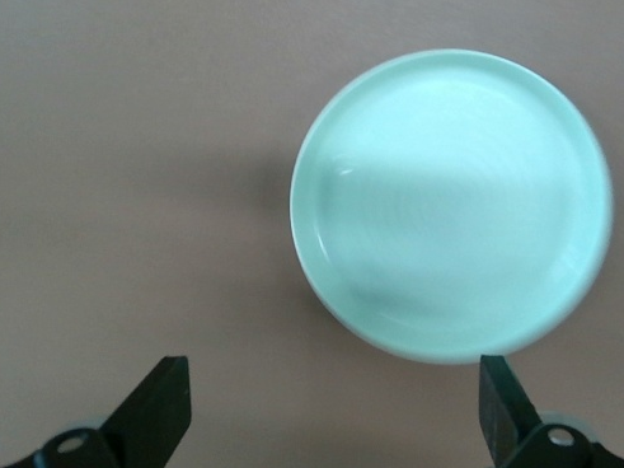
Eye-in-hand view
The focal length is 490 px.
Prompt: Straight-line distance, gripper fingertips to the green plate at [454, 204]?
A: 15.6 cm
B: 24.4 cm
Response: A: 15.6 cm

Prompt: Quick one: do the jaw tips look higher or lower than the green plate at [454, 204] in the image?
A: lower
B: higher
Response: A: lower

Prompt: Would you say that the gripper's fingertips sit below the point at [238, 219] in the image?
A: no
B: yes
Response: B: yes

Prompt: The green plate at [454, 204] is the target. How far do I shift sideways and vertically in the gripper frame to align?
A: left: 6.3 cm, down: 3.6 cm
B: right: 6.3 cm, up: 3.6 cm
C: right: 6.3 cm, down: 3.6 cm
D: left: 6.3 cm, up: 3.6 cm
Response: B: right: 6.3 cm, up: 3.6 cm

